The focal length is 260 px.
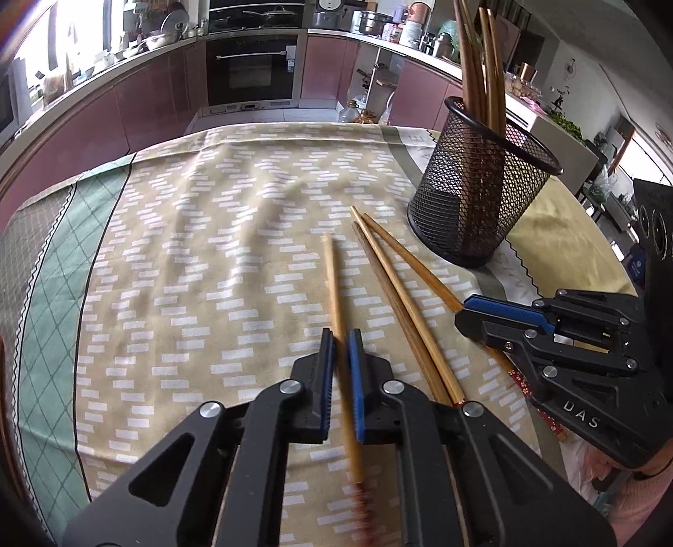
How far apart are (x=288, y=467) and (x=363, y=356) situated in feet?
0.210

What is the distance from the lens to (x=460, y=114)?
0.112m

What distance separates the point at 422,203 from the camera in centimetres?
17.5

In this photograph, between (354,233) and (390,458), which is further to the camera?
(354,233)

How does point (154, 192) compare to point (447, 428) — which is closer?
point (447, 428)

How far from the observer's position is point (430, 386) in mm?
122

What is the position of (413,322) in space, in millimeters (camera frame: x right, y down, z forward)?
(42, 29, 143)

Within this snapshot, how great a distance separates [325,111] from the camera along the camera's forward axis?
80.25 inches

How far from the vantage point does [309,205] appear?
187 millimetres

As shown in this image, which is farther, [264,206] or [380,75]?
[380,75]

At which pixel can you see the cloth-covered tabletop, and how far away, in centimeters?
(176, 261), 14.1 centimeters

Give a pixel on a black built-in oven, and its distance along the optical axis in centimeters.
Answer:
(252,72), 161.4 centimeters

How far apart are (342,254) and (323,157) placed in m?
0.116

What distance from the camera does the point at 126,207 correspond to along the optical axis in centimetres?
15.8

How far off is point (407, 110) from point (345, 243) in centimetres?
123.6

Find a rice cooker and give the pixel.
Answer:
(329, 6)

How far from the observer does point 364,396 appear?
0.258 ft

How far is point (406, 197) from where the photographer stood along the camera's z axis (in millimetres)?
213

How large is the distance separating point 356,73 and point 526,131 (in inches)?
80.05

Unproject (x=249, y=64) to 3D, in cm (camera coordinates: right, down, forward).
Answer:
(-74.7, -172.0, 153.8)
